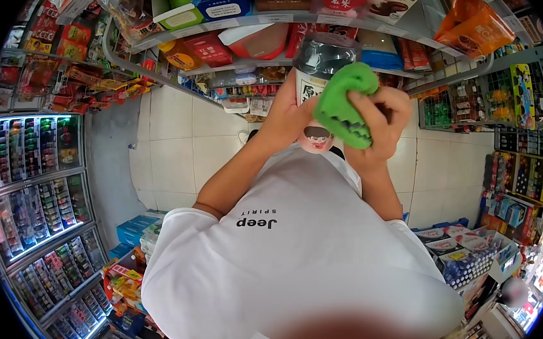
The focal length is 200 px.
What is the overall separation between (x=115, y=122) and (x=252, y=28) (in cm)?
210.7

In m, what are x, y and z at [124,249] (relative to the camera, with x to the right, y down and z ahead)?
(-1.146, 0.621, 1.104)

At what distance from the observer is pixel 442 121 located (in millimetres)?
991

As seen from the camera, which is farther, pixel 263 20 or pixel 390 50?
pixel 390 50

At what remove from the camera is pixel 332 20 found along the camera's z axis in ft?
0.74

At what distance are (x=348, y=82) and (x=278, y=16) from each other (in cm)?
18.2

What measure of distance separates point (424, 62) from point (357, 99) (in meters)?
0.43

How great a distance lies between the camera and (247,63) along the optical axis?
433mm

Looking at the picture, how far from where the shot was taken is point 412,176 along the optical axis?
4.724 feet

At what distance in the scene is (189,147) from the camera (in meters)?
1.59

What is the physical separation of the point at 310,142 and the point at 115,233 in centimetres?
243.2

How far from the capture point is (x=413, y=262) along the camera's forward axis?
0.19 metres

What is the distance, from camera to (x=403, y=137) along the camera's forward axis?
1.45 meters

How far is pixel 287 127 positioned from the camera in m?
0.24

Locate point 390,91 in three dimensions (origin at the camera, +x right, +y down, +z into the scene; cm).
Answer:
(12.4, -8.1, 16.5)

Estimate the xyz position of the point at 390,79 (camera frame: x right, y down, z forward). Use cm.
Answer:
(39.0, -29.7, 50.9)

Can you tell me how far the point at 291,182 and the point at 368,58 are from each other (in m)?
0.36

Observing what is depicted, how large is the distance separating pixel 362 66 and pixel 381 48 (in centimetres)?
35.7

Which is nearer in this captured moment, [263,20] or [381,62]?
[263,20]

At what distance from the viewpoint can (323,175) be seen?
0.37m

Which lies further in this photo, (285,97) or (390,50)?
(390,50)
